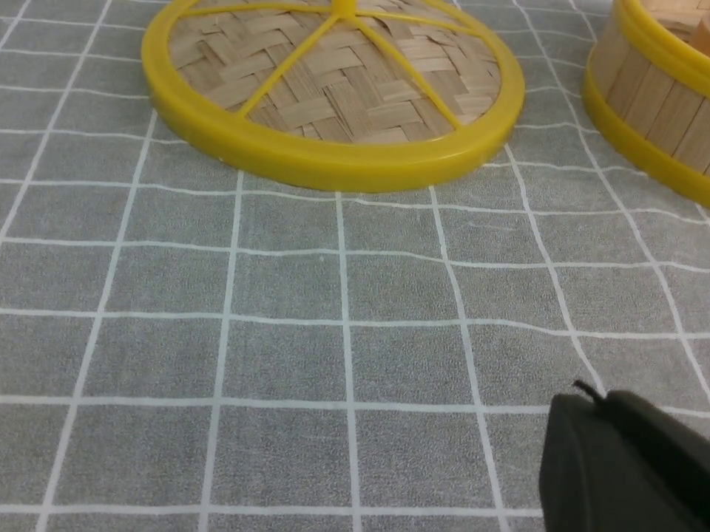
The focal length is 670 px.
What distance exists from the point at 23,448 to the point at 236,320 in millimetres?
84

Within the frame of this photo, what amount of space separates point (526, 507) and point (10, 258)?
213 mm

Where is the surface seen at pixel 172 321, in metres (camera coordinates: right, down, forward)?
(-0.069, 0.021, 0.250)

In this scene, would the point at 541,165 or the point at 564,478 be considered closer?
the point at 564,478

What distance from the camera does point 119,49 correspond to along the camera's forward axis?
388 millimetres

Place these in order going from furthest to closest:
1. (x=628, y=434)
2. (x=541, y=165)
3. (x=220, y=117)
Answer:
1. (x=541, y=165)
2. (x=220, y=117)
3. (x=628, y=434)

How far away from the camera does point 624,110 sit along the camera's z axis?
38.0 cm

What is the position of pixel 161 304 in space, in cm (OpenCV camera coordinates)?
(-7.5, 1.5, 25.5)

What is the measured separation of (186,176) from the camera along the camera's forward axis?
31.4cm

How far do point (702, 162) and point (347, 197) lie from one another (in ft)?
0.61

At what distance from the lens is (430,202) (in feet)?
1.07

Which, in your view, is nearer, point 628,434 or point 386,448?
point 628,434

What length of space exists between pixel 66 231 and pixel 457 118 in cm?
19.9

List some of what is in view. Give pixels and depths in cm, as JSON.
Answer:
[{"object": "basket", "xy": [693, 140], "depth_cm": 35.1}, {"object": "lid", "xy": [332, 97], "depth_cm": 33.6}]

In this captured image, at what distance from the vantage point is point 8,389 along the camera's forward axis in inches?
8.66

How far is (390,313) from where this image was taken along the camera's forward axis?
0.27 m

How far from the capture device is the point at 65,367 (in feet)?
0.75

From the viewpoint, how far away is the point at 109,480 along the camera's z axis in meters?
0.20
